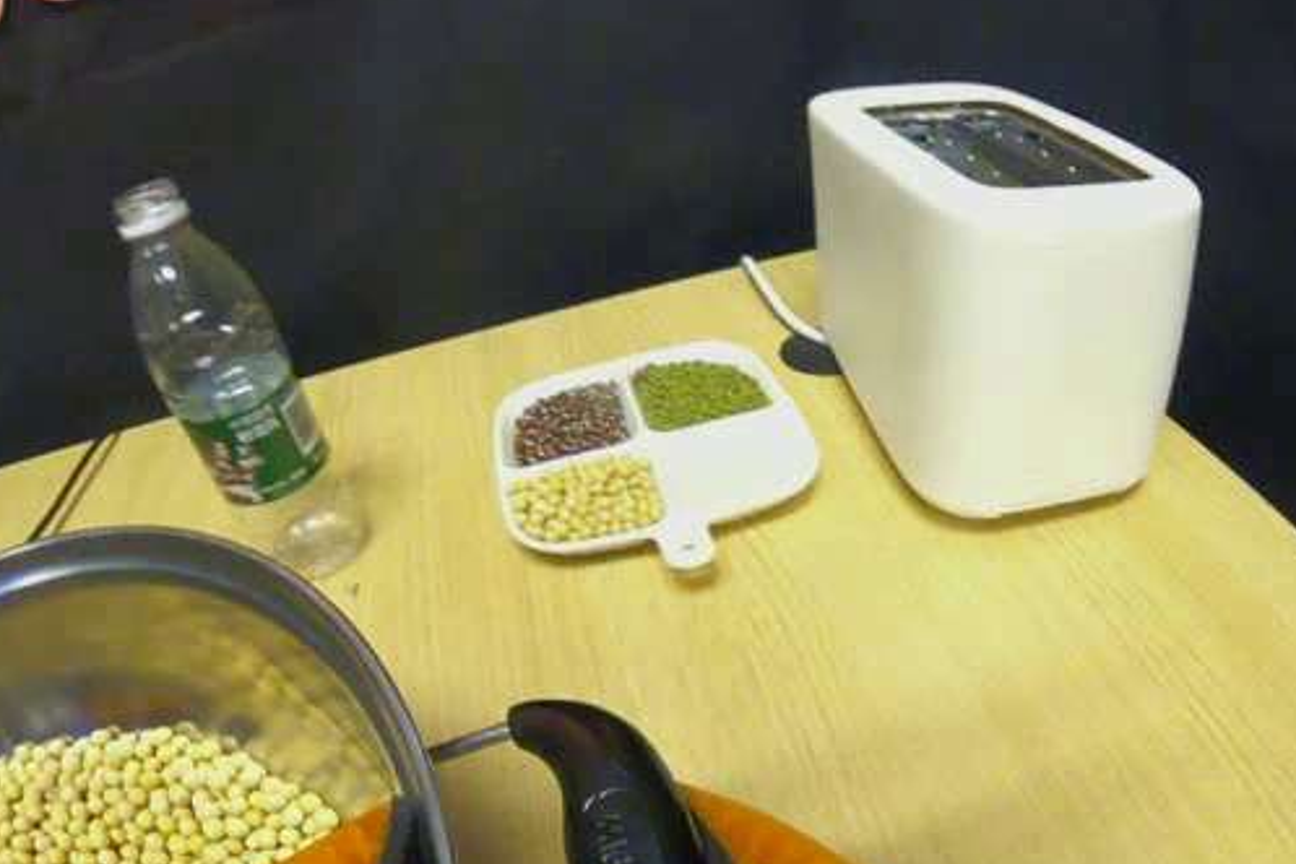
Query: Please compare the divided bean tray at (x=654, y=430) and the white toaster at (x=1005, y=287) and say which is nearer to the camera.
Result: the white toaster
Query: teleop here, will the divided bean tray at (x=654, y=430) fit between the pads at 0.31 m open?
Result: yes
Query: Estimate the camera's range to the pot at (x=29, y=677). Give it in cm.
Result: 21.5 cm
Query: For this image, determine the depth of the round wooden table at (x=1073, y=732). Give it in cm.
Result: 23.2 cm
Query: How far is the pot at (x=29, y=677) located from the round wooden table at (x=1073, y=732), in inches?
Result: 13.9 in
